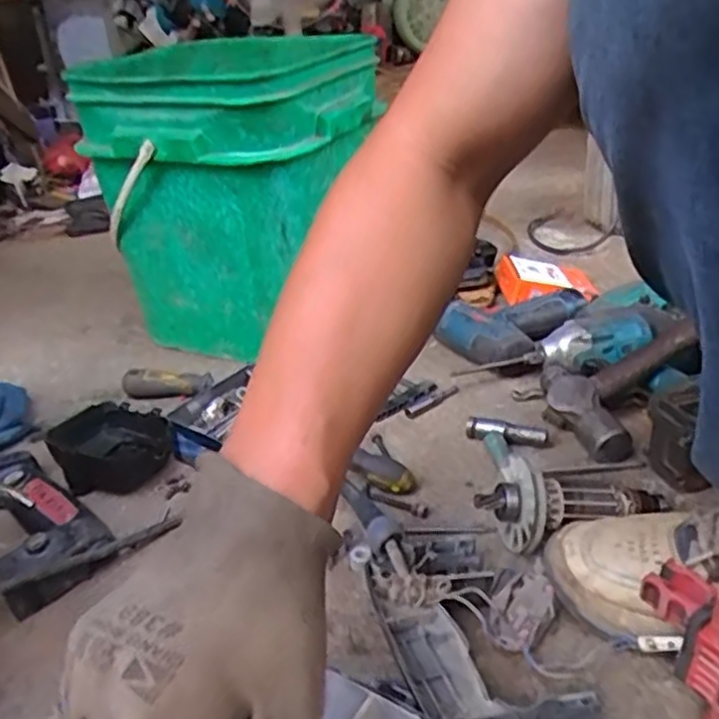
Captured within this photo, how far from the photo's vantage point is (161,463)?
2.243ft

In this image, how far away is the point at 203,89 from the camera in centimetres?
68.6

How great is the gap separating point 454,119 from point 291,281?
0.113 meters

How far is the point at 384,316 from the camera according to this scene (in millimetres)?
336

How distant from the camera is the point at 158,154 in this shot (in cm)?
74.3

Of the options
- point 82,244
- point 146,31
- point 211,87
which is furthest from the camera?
point 146,31

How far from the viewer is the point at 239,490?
0.270 m

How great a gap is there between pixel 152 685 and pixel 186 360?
27.42 inches

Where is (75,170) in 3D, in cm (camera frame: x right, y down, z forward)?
(-69.9, -46.7, 174.0)

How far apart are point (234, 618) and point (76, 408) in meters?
0.665

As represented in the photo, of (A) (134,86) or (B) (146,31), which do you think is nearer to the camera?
(A) (134,86)

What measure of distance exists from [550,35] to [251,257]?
0.515 m

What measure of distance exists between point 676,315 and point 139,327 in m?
0.711

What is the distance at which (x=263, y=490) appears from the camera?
0.269 metres

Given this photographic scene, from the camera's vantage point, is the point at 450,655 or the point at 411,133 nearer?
the point at 411,133

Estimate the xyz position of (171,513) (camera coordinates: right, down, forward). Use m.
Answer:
(-0.170, 0.140, 0.639)

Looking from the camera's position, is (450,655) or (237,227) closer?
(450,655)

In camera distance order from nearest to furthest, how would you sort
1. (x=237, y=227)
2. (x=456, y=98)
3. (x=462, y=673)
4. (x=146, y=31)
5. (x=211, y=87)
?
(x=456, y=98) < (x=462, y=673) < (x=211, y=87) < (x=237, y=227) < (x=146, y=31)

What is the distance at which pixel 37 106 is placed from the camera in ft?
5.788

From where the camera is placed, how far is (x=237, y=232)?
2.552 feet

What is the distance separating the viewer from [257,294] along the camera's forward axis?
0.807 m

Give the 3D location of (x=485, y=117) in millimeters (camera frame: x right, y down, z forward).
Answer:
(61, -117, 341)

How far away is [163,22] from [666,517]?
244.4cm
